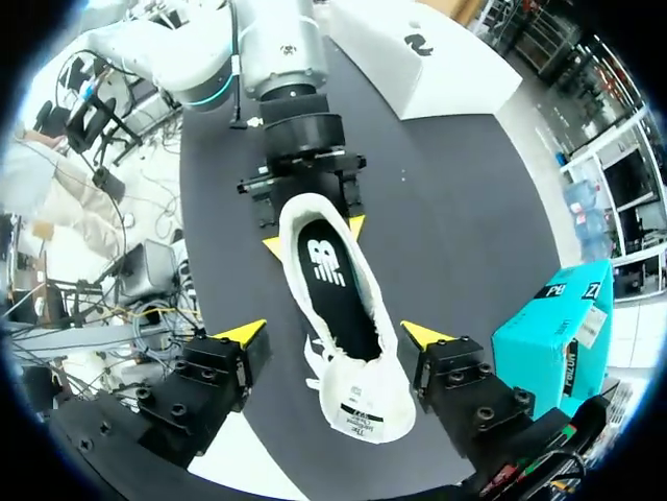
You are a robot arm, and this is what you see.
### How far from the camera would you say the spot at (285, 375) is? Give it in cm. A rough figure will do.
Depth: 26 cm.

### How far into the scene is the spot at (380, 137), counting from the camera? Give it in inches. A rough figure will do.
Roughly 13 in from the viewpoint.

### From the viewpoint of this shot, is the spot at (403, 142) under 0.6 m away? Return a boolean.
true

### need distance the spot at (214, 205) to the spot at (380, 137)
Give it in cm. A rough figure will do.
Around 29 cm, point to point.

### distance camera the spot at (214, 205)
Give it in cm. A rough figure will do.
30 cm from the camera.

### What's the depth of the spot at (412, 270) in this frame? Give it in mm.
Its depth is about 292 mm.

